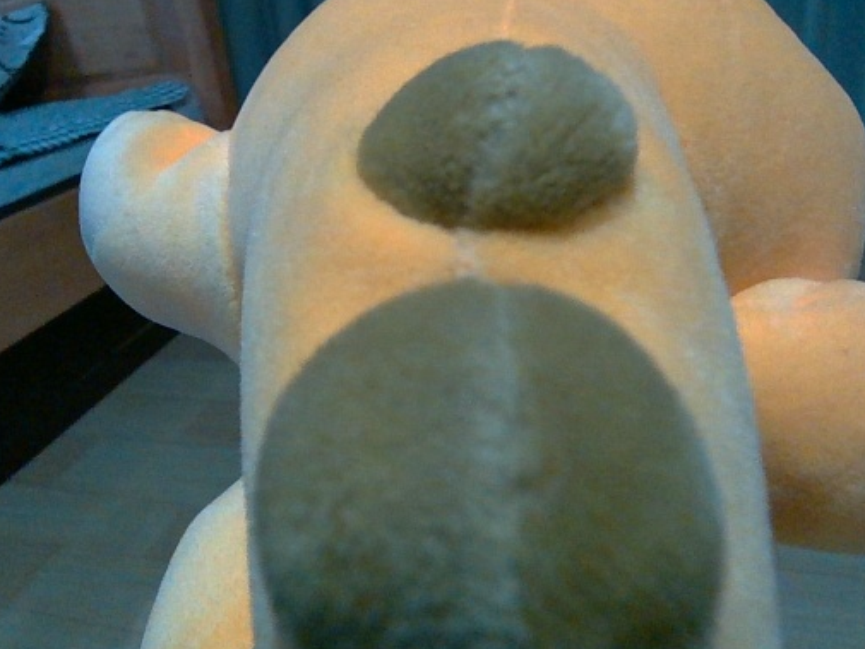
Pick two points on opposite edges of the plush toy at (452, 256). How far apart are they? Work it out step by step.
Real size ≈ 13.7 cm
Edge pixels: (93, 256), (859, 256)
Size in pixels = 859 - 93 = 766 px
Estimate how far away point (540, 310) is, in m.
0.063
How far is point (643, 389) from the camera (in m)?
0.062
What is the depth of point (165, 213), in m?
0.119
